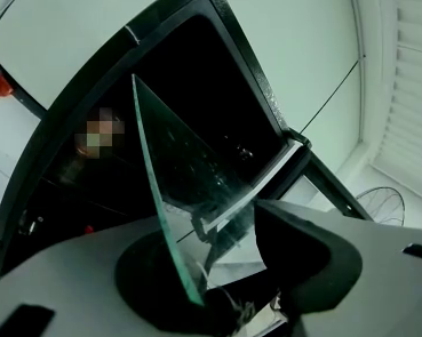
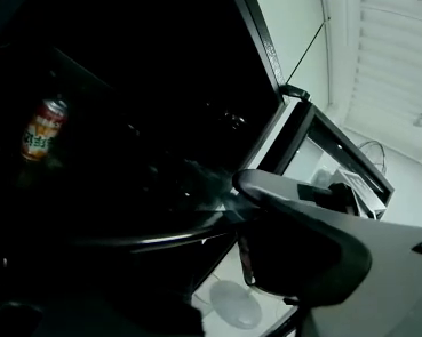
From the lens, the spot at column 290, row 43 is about 96.2 cm away.
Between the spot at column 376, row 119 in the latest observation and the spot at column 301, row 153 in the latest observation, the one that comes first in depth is the spot at column 301, row 153 in the latest observation.
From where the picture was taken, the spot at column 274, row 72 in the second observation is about 21.1 cm away.
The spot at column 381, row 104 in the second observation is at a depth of 187.7 cm.
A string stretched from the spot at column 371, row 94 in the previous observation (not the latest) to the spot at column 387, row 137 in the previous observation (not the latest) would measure 123.4 cm.
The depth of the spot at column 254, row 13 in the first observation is 57.3 cm.
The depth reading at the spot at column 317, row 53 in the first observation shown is 86.1 cm.
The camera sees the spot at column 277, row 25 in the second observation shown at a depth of 78.3 cm.
